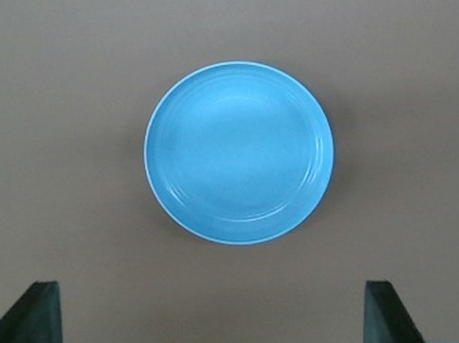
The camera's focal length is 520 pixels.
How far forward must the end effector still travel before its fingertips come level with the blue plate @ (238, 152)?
~0.39 m
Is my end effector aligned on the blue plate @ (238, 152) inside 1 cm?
no
